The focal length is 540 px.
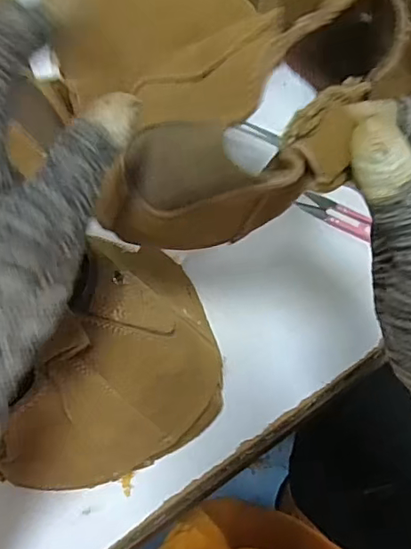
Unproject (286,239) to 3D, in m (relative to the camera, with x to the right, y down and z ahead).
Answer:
(0.070, -0.031, 0.470)

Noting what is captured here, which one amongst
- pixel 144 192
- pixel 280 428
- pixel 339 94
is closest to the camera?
pixel 339 94

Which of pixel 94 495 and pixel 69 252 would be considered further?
pixel 94 495

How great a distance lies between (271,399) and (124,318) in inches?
6.30

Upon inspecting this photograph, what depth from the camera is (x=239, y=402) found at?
0.41 meters

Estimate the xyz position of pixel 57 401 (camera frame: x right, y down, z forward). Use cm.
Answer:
(-7.4, 6.3, 27.4)

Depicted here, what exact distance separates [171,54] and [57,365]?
164 millimetres

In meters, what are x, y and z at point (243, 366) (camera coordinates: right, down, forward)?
(0.029, 0.070, 0.422)

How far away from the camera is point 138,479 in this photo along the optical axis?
0.39 meters

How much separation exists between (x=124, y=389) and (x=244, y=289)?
19.1 centimetres

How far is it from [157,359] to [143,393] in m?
0.02

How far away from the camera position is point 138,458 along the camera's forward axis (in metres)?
0.35

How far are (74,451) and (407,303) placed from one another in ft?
0.68

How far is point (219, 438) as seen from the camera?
1.300ft

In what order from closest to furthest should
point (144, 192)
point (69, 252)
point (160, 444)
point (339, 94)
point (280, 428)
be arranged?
point (69, 252) < point (339, 94) < point (144, 192) < point (160, 444) < point (280, 428)

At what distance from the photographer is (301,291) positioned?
47.3 cm

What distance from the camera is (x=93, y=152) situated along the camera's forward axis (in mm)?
198

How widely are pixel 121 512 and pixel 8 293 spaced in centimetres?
24.9

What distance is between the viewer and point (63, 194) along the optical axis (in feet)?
0.63

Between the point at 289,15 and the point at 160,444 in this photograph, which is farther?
the point at 160,444

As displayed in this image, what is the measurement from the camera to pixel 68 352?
265mm

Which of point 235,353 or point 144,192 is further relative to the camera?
point 235,353

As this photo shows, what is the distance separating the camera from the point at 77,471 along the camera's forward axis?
1.089 feet
